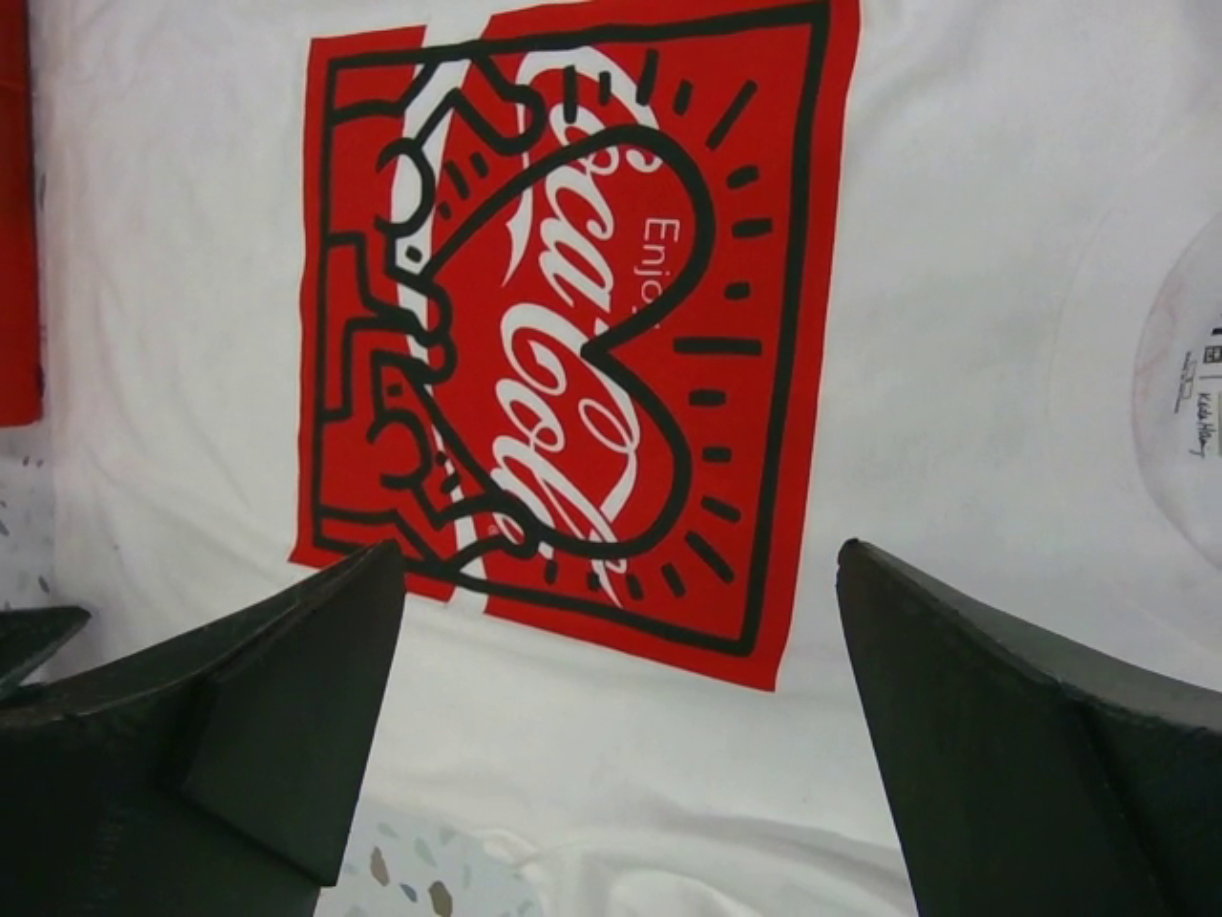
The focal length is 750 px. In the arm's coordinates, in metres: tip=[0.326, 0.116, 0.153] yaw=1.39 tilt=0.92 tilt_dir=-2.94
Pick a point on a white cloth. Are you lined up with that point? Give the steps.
White cloth: at (1033, 172)
Where the gripper would land if lowered vertically: (793, 503)
Error right in the image ~ 0.076 m
Error up in the image ~ 0.106 m
Image right, in the arm's axes = (cos(yaw), sin(yaw)) = (cos(1.39), sin(1.39)) = (0.180, 0.984)
Image up, in the arm's axes = (-sin(yaw), cos(yaw)) = (-0.984, 0.180)
Move = error right * image right + error up * image up = 0.076 * (0.180, 0.984) + 0.106 * (-0.984, 0.180) = (-0.091, 0.094) m
Goal = tip + move = (0.326, 0.116) + (-0.091, 0.094) = (0.235, 0.210) m
Distance to move = sqrt((-0.091)**2 + 0.094**2) = 0.131 m
Lined up (within 0.02 m)? 0.131 >= 0.02, so no
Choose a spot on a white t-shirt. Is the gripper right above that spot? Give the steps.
White t-shirt: at (270, 396)
Where the gripper would land if lowered vertically: (793, 503)
Error right in the image ~ -0.271 m
Error up in the image ~ 0.045 m
Image right, in the arm's axes = (cos(yaw), sin(yaw)) = (cos(1.39), sin(1.39)) = (0.180, 0.984)
Image up, in the arm's axes = (-sin(yaw), cos(yaw)) = (-0.984, 0.180)
Move = error right * image right + error up * image up = -0.271 * (0.180, 0.984) + 0.045 * (-0.984, 0.180) = (-0.093, -0.259) m
Goal = tip + move = (0.326, 0.116) + (-0.093, -0.259) = (0.233, -0.143) m
Distance to move = sqrt((-0.093)**2 + (-0.259)**2) = 0.275 m
Lined up (within 0.02 m)? 0.275 >= 0.02, so no
